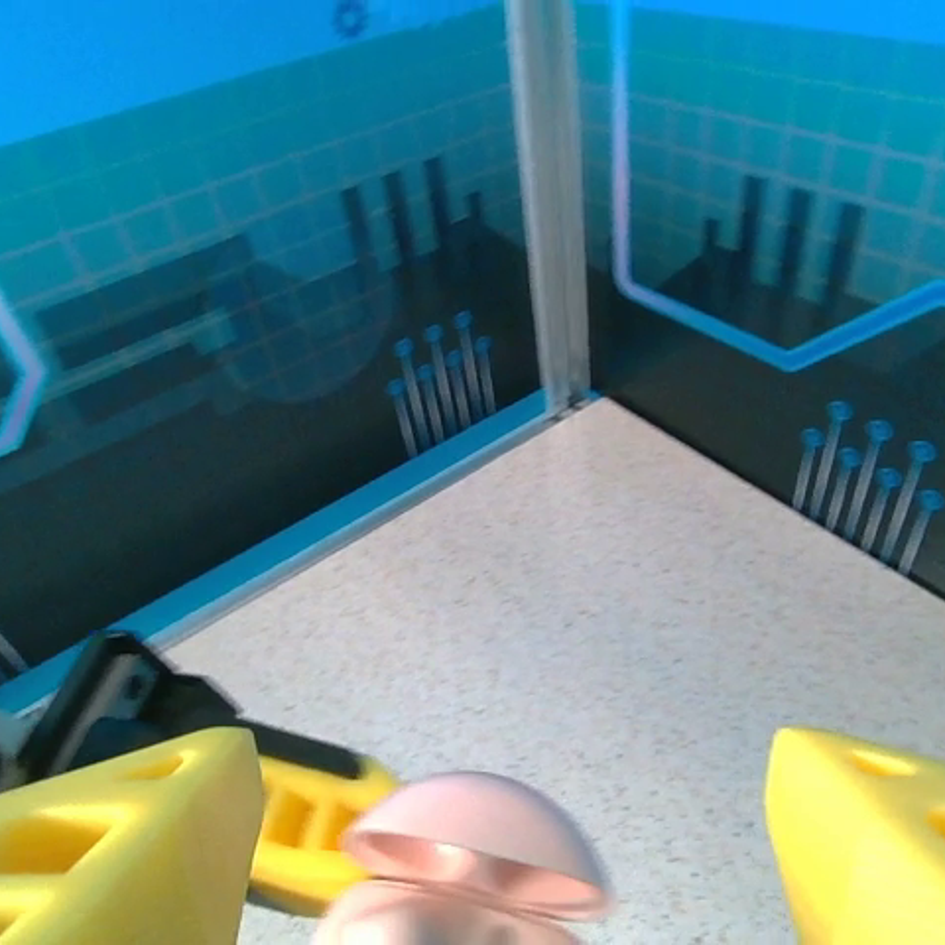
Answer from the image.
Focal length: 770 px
camera view, up or down, to get the fingers pointed at the charging case @ (479, 861) -> Down.
How far laterally do the gripper fingers have to travel to be aligned with the charging case @ (479, 861)? -> Left 0.5 cm.
How far is the charging case @ (479, 861) in front of your fingers, counting only the direction they point? -> Approximately 2.3 cm.
